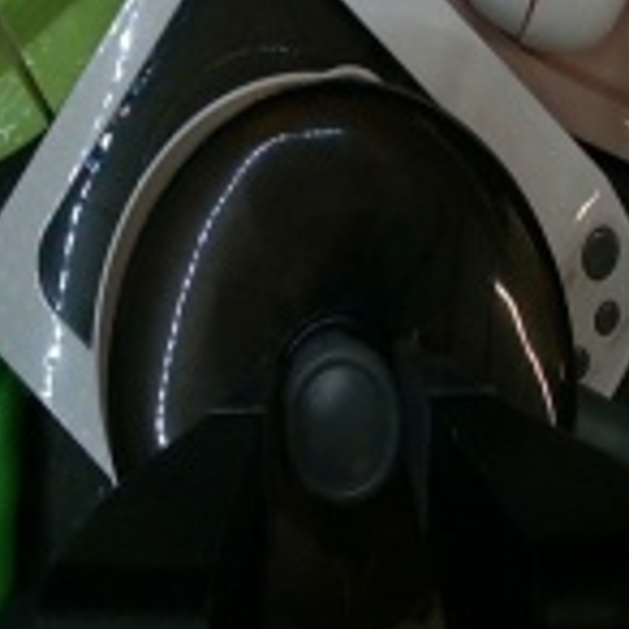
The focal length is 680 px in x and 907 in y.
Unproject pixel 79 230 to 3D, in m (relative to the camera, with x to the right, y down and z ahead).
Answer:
(-0.076, -0.021, 0.218)

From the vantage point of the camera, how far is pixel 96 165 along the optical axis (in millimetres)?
217

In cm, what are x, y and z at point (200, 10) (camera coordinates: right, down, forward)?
(-3.7, -7.5, 21.7)

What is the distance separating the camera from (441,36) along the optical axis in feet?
0.725

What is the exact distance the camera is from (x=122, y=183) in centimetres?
21.7

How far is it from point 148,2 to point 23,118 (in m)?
0.050

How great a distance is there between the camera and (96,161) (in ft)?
0.712

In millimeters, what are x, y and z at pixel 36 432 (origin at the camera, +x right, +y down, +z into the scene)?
(-105, 34, 255)

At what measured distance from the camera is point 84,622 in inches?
2.82

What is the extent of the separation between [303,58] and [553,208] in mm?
93

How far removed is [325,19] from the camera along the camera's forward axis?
21.9 cm

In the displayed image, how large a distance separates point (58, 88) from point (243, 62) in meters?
0.061

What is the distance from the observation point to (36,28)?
21.3 cm

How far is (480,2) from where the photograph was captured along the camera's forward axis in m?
0.248

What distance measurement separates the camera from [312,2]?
0.718ft

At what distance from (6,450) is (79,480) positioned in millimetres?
31
